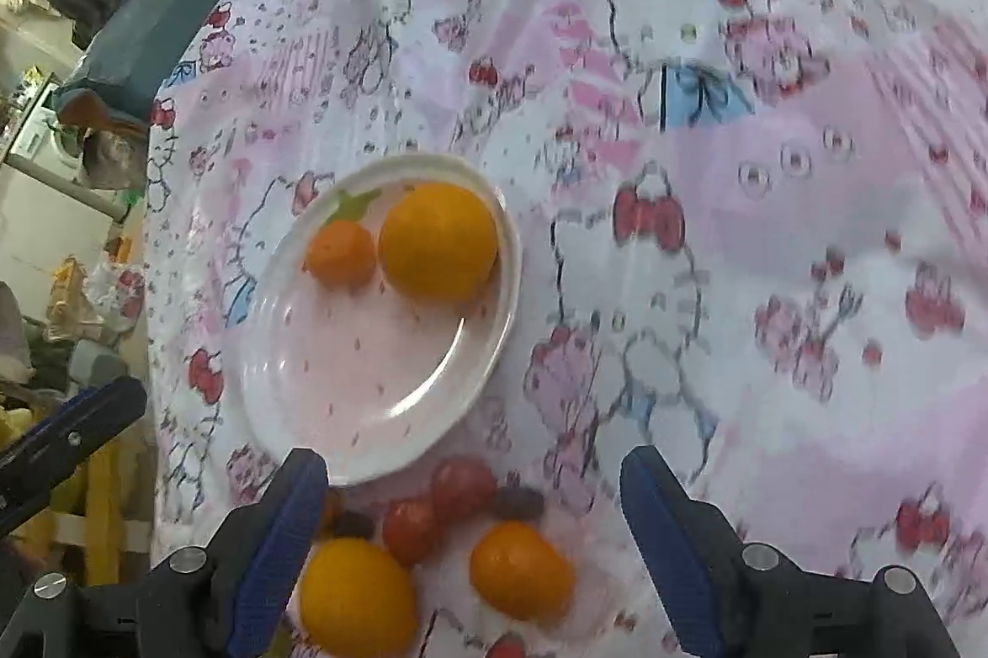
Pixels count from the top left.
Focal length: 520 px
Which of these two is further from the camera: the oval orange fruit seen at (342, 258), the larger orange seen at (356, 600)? oval orange fruit
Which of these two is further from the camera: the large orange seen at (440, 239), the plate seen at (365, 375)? plate
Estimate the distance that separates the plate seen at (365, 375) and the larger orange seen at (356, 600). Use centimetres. 13.2
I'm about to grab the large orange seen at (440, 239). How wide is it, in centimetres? 5.7
